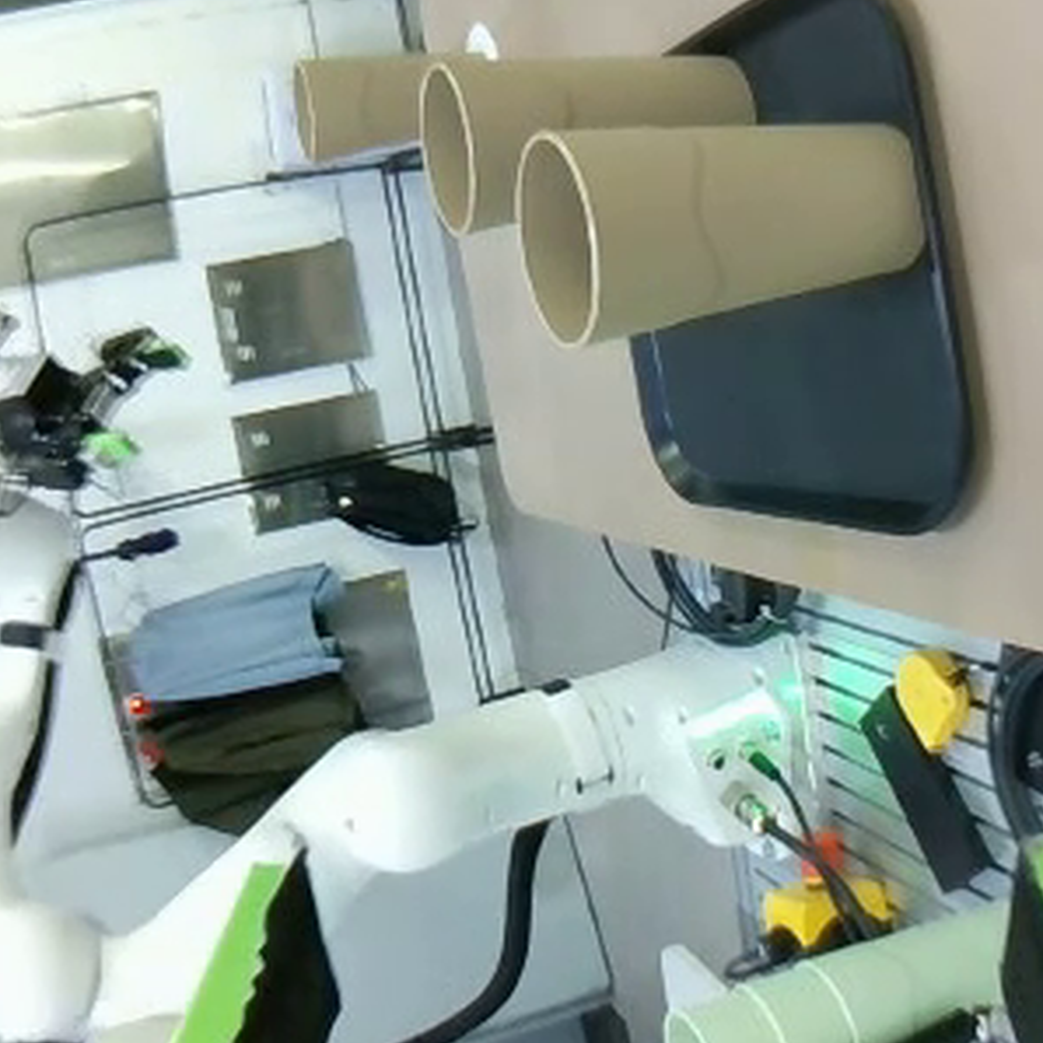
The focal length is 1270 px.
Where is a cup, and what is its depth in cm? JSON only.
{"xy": [652, 232], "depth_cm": 45.7}
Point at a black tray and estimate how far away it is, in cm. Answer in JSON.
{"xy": [817, 407], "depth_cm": 64.6}
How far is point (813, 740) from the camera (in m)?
1.024
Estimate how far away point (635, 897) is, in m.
4.072
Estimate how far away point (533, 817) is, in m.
1.022
